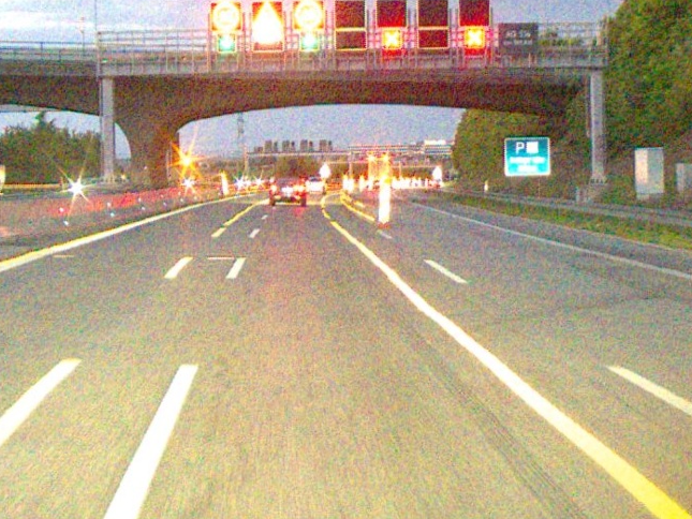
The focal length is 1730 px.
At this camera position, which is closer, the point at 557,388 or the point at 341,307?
the point at 557,388

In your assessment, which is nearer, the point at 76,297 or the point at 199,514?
the point at 199,514

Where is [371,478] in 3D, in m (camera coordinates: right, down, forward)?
(0.13, 1.06, 8.85)

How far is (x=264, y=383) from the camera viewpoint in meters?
13.1

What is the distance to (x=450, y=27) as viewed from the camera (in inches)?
2956

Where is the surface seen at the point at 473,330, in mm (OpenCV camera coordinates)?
(1277, 679, 17422)

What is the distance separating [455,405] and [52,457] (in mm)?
3192

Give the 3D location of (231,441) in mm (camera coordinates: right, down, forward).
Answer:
(-664, 1000, 10076)

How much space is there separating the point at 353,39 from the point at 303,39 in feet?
7.38

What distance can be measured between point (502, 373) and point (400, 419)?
2.57 meters

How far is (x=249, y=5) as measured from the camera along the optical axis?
245 feet

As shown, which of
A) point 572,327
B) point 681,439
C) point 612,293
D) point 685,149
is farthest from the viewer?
point 685,149

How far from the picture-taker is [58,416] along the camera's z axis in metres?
11.0

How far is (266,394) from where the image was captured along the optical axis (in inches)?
483

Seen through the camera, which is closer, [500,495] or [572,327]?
[500,495]

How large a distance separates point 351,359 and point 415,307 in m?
6.12

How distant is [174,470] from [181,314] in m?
10.2

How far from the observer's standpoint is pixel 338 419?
10977mm

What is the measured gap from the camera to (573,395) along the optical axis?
12.4 meters

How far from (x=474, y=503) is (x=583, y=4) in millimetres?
68821

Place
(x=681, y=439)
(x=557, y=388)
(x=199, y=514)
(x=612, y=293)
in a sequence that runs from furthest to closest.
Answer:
(x=612, y=293), (x=557, y=388), (x=681, y=439), (x=199, y=514)

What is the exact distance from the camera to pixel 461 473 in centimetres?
906

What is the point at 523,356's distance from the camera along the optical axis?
49.2ft
